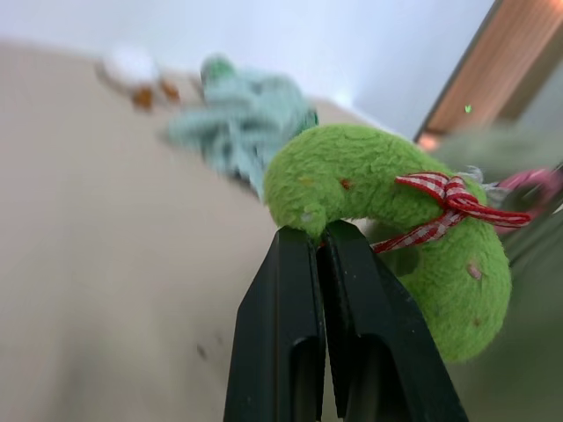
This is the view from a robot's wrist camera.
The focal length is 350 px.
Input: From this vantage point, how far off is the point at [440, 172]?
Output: I'd say 9.4 cm.
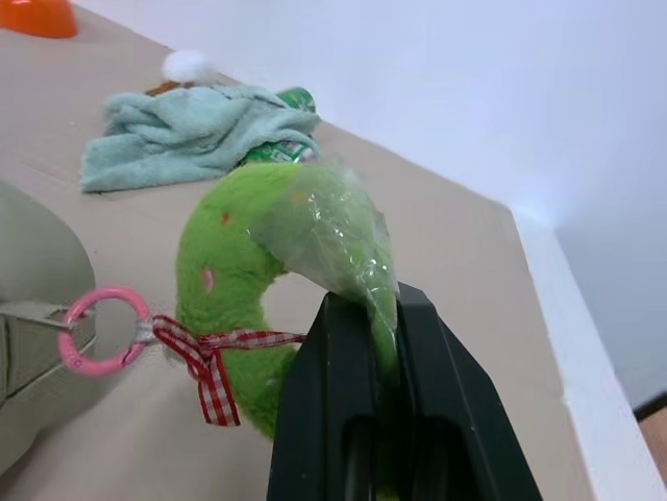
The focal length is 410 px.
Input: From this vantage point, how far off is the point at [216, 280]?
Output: I'd say 10.0 cm.
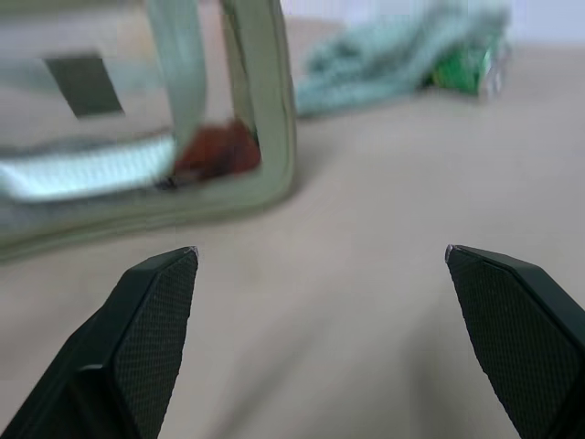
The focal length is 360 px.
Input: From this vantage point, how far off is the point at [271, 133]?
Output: I'd say 22.8 cm.
